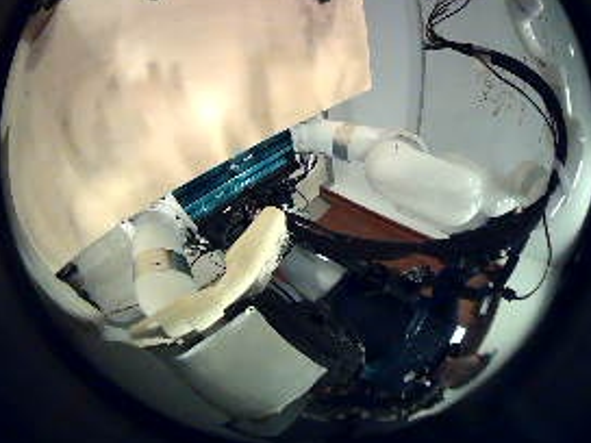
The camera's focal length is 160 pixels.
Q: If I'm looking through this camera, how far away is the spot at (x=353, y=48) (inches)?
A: 11.6
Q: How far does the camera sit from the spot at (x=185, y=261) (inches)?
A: 9.7
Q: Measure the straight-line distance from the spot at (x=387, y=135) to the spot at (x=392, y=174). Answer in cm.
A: 9.6
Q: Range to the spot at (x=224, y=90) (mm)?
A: 196
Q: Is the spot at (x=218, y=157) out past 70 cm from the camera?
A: Nope.
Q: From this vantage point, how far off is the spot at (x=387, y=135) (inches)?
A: 10.5
